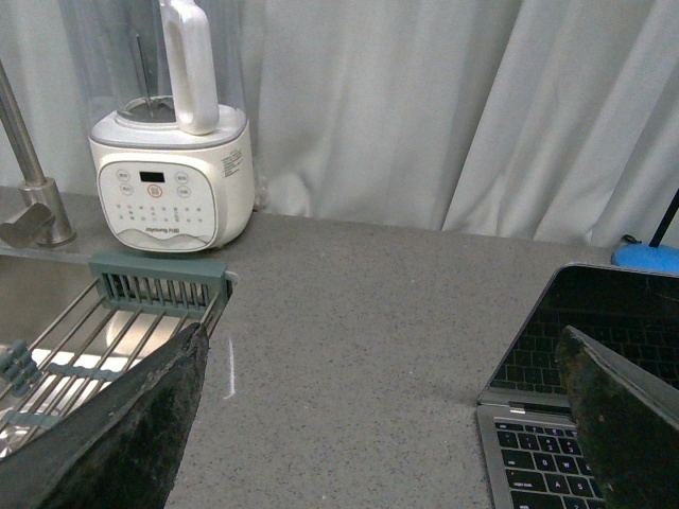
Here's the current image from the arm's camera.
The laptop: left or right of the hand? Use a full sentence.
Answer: Relative to the gripper, the laptop is on the right.
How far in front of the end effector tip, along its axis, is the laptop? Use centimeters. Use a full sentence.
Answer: The fingertips would draw even with the laptop after a forward move of 16.8 cm.
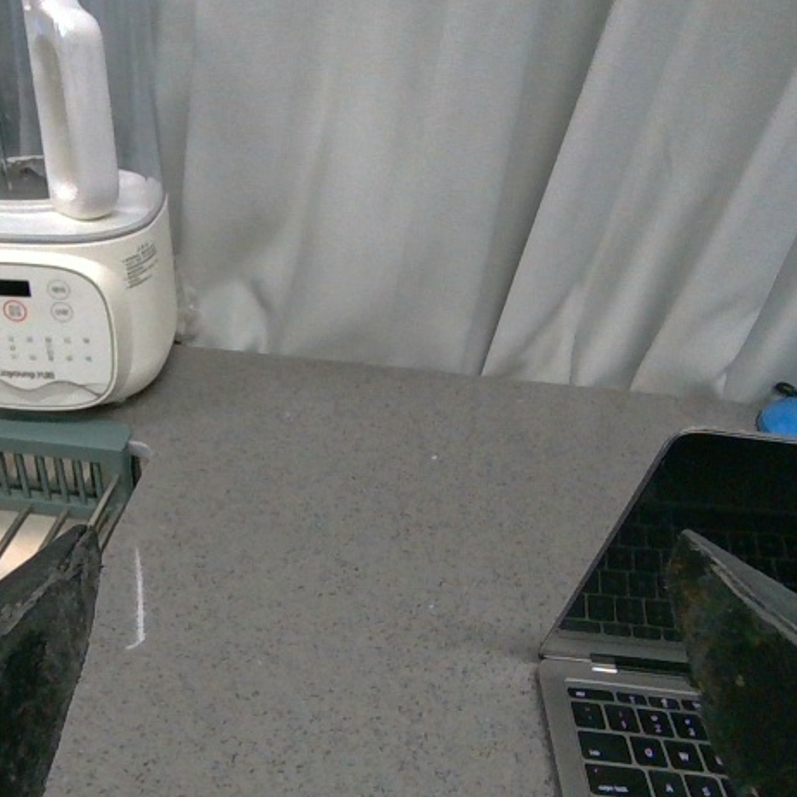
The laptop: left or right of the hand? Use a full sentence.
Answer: Relative to the gripper, the laptop is on the right.
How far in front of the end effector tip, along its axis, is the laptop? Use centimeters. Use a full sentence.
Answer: The fingertips would draw even with the laptop after a forward move of 16.8 cm.
